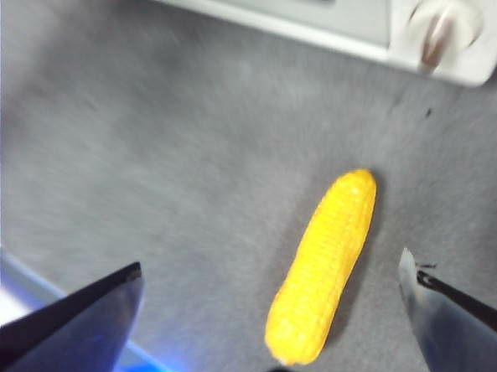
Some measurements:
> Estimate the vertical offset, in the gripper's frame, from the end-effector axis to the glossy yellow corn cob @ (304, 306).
68 mm down.
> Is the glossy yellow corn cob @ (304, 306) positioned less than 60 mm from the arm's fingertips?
No.
